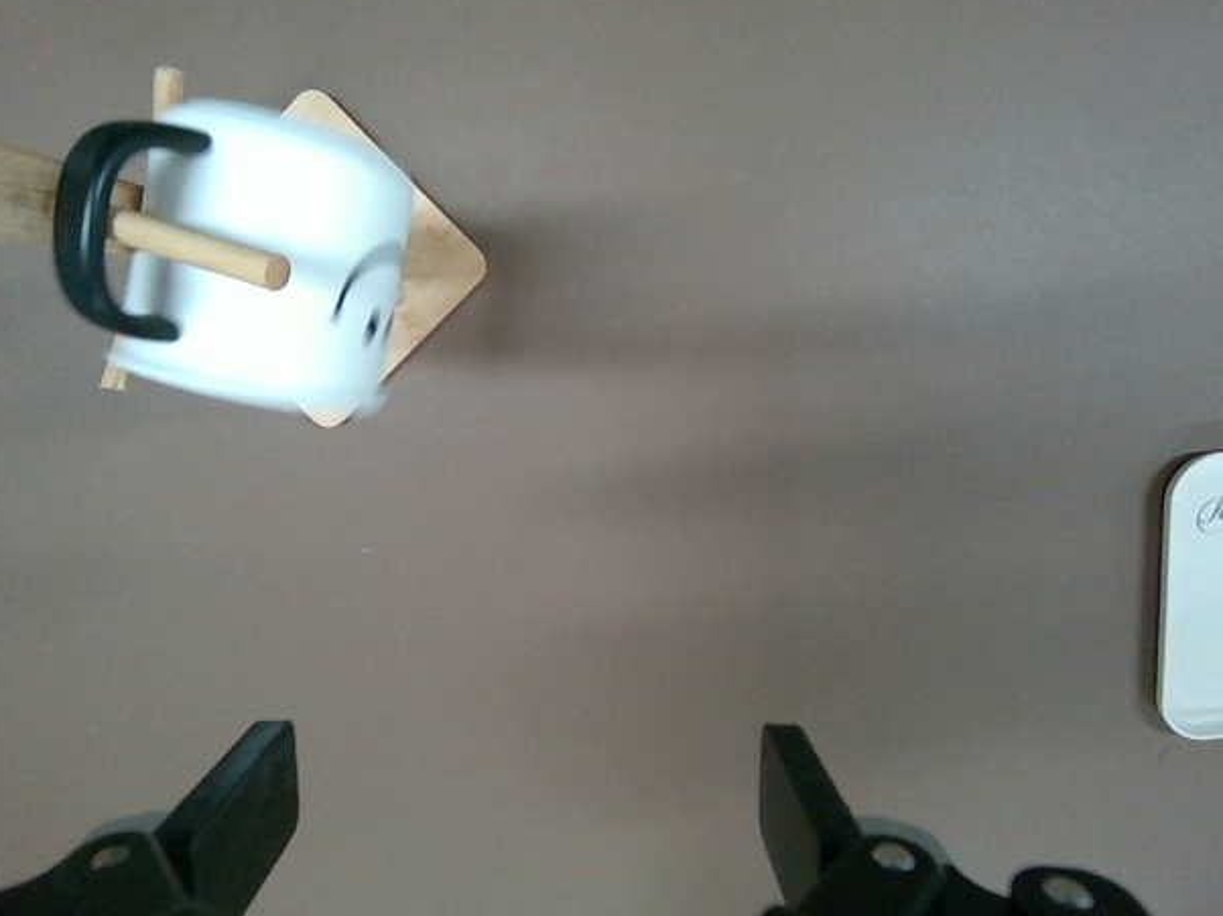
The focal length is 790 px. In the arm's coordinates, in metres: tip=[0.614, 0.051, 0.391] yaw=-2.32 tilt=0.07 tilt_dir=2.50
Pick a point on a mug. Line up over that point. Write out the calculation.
Mug: at (244, 175)
Where the gripper would land: (561, 472)
Gap right in the picture ≈ -0.086 m
Gap up in the picture ≈ 0.138 m
Picture right, in the arm's axes = (cos(yaw), sin(yaw)) = (cos(-2.32), sin(-2.32)) = (-0.681, -0.732)
Picture up, in the arm's axes = (-sin(yaw), cos(yaw)) = (0.732, -0.681)
Move = gap right × picture right + gap up × picture up = -0.086 × (-0.681, -0.732) + 0.138 × (0.732, -0.681) = (0.160, -0.031) m
Goal = tip + move = (0.614, 0.051) + (0.160, -0.031) = (0.774, 0.020) m
Distance to move = √(0.160² + (-0.031)²) = 0.163 m
Lined up to begin with (within 0.02 m)? 0.163 ≥ 0.02, so no
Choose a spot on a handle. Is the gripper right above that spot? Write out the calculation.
Handle: at (92, 167)
Where the gripper would land: (561, 472)
Gap right in the picture ≈ -0.120 m
Gap up in the picture ≈ 0.137 m
Picture right, in the arm's axes = (cos(yaw), sin(yaw)) = (cos(-2.32), sin(-2.32)) = (-0.681, -0.732)
Picture up, in the arm's axes = (-sin(yaw), cos(yaw)) = (0.732, -0.681)
Move = gap right × picture right + gap up × picture up = -0.120 × (-0.681, -0.732) + 0.137 × (0.732, -0.681) = (0.182, -0.005) m
Goal = tip + move = (0.614, 0.051) + (0.182, -0.005) = (0.796, 0.046) m
Distance to move = √(0.182² + (-0.005)²) = 0.182 m
Lined up (within 0.02 m)? 0.182 ≥ 0.02, so no
